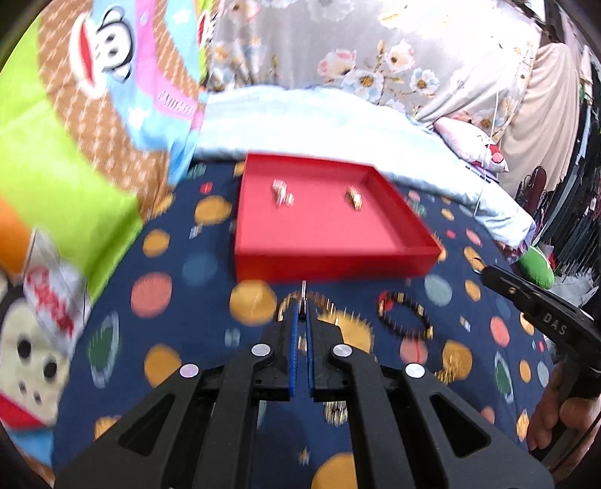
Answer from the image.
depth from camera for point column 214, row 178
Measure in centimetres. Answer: Close to 38.1 cm.
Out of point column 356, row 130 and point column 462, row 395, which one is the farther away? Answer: Point column 356, row 130, I'd say.
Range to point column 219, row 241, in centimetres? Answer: About 27.4 cm from the camera.
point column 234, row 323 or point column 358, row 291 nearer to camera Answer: Point column 234, row 323 is closer to the camera.
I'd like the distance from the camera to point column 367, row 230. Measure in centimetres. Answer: Close to 33.9 cm.
